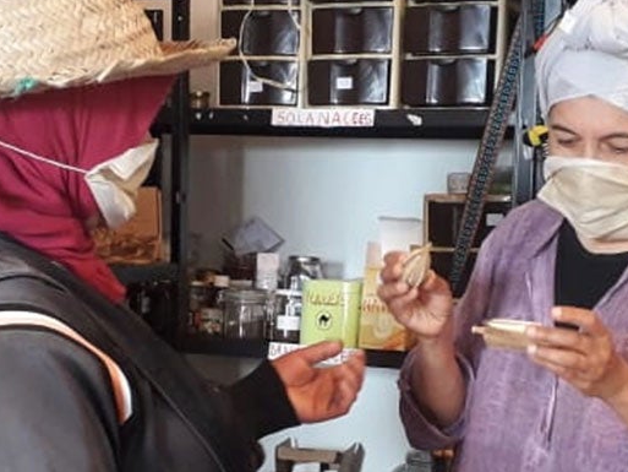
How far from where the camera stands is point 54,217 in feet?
3.69

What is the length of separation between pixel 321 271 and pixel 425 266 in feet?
3.19

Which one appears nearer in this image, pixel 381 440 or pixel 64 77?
pixel 64 77

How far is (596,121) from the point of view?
1.54 metres

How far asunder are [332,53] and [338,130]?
330 millimetres

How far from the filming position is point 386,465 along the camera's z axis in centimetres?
259

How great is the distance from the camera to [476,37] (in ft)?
6.98

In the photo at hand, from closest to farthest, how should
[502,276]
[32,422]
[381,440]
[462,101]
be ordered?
1. [32,422]
2. [502,276]
3. [462,101]
4. [381,440]

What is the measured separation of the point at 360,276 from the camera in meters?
2.60

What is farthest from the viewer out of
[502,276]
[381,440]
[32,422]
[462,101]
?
[381,440]

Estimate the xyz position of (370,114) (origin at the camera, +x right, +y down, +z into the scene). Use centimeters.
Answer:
(10, -22, 218)

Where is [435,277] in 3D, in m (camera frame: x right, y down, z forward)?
(0.17, 0.06, 1.60)

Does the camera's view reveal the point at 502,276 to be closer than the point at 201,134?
Yes

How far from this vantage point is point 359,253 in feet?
8.51

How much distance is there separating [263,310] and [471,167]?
20.8 inches

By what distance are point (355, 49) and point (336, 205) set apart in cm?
49

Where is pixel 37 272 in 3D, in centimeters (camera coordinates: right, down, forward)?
(-24, 3, 102)

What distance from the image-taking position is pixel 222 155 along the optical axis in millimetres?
2726

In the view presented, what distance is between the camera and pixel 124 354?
3.45ft

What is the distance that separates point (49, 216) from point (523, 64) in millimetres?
1142

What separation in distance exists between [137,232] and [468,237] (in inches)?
26.1

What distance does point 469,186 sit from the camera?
213cm

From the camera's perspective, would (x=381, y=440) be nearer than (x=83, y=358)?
No
